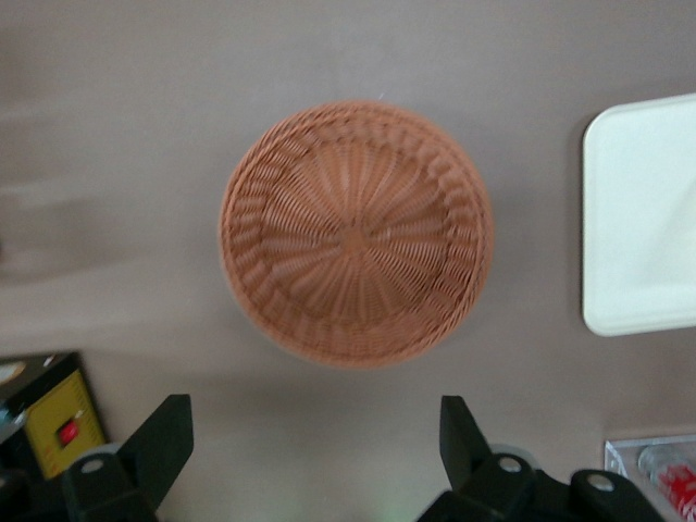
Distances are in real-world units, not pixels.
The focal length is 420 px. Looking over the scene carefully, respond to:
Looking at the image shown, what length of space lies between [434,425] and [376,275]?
0.772ft

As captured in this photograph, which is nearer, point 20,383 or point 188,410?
point 188,410

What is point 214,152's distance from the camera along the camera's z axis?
0.484m

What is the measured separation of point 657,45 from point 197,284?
575mm

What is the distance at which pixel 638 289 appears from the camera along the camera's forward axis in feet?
1.656

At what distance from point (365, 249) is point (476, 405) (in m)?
0.265

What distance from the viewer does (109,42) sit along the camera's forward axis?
45.6 cm

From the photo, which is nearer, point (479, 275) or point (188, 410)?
point (188, 410)

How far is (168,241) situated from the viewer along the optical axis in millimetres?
519

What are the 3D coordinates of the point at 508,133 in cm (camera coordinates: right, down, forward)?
(17.3, -14.7, 46.2)

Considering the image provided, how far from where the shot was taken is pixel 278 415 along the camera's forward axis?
0.585 meters

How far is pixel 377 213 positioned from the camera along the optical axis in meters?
0.482

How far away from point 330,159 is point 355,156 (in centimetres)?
2.8

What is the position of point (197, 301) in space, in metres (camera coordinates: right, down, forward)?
(-0.197, 0.045, 0.540)

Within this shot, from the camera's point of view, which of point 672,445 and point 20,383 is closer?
point 20,383

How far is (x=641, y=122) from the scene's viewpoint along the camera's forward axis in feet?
1.475

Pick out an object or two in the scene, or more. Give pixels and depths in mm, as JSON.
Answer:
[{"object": "basket", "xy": [355, 233], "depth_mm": 489}, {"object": "tray", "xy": [642, 218], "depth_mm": 480}]

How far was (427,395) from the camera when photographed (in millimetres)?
564
